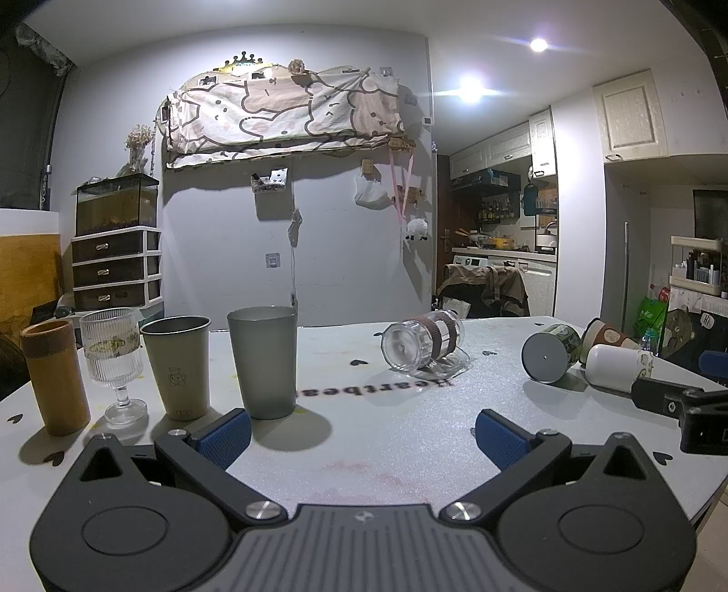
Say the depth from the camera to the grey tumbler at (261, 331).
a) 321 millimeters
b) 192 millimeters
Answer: a
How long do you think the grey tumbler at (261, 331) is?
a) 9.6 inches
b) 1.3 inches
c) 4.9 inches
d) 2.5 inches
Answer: c
